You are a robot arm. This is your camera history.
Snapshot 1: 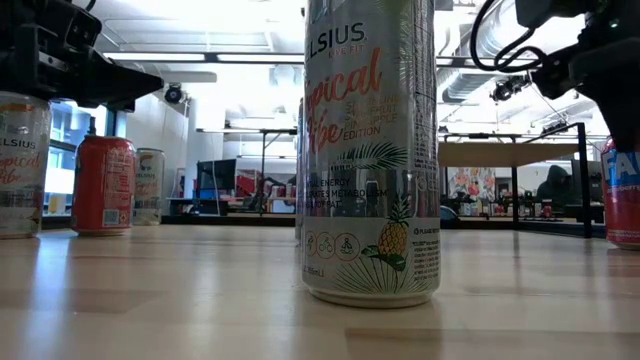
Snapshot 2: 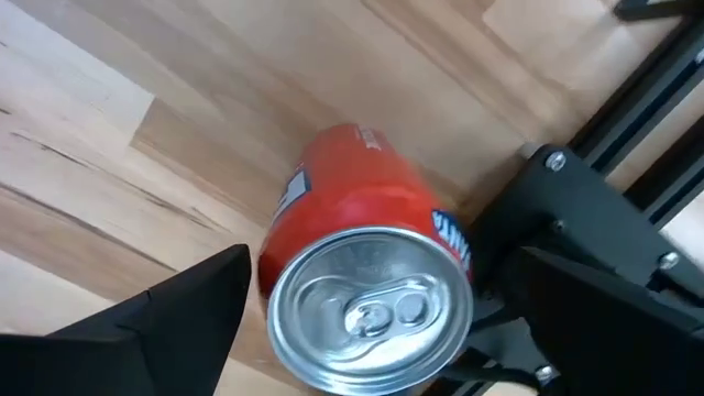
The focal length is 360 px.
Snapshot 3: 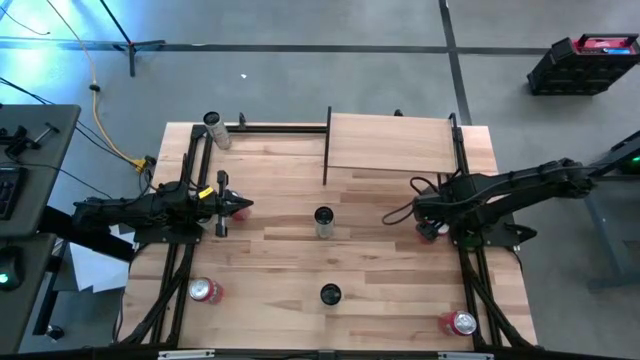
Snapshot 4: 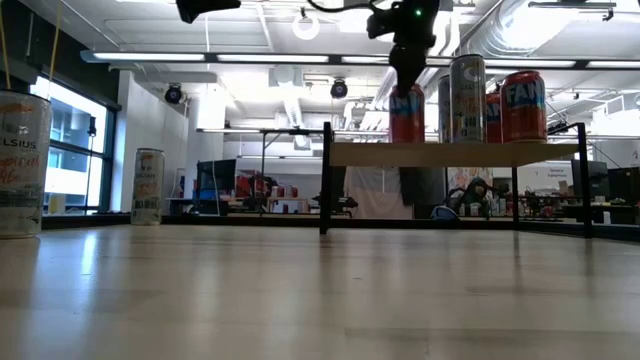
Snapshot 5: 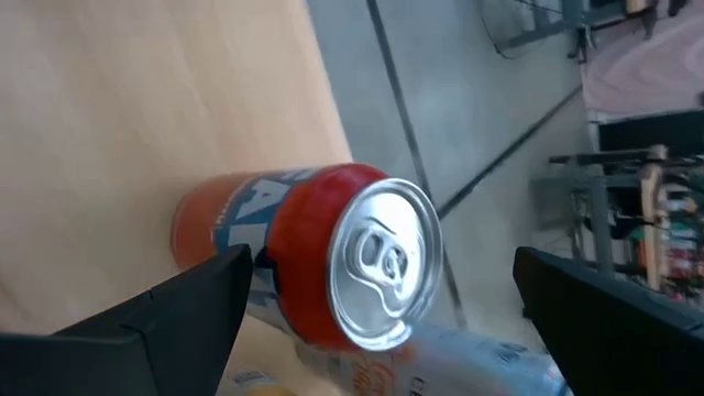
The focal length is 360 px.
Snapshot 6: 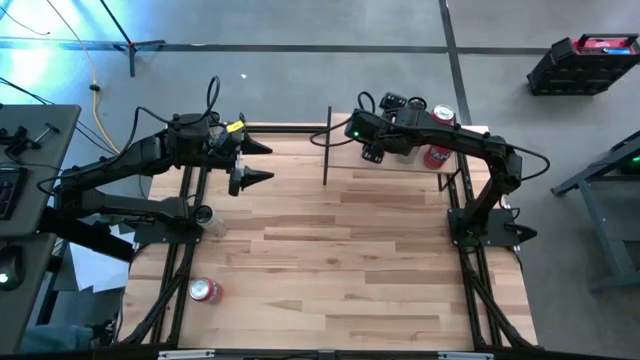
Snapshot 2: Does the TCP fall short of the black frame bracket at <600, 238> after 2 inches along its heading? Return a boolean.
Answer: True
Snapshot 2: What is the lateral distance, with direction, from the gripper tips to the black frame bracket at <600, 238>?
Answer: 5.1 inches to the right.
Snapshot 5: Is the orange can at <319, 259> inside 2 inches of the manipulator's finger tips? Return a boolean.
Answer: True
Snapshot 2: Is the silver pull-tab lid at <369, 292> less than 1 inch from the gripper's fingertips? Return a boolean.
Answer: True
